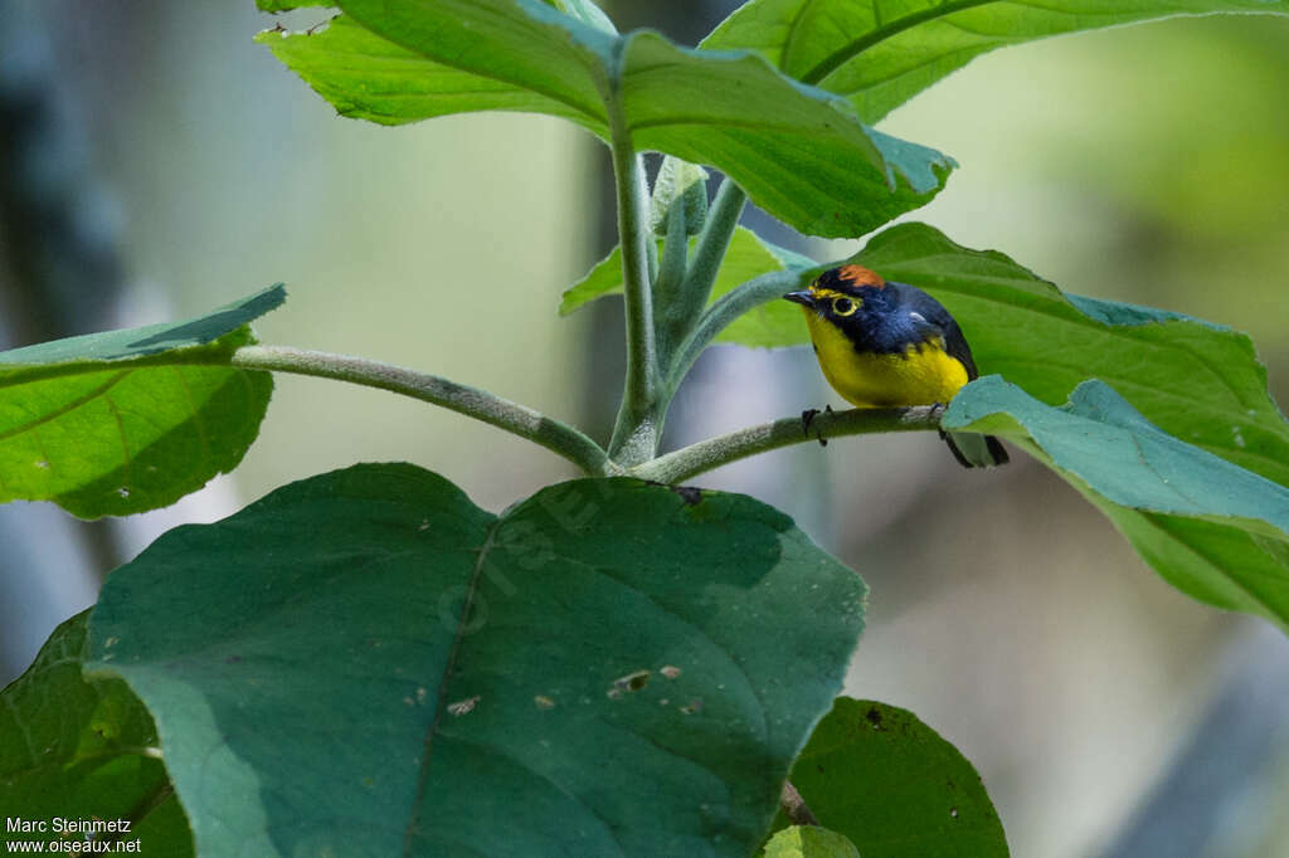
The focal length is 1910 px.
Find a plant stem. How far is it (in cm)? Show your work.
Pixel: (433, 394)
Opposite edges: (239, 347), (611, 464)
Apparent size = sqrt((611 - 239)^2 + (464 - 347)^2) = 390 px
Physical size: about 12.7 cm
Distance from the camera = focal length * physical size / apparent size = 1910 * 12.7 / 390 = 62.2 cm
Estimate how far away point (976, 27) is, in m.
0.681
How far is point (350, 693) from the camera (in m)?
0.549
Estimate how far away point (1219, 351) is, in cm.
67.6
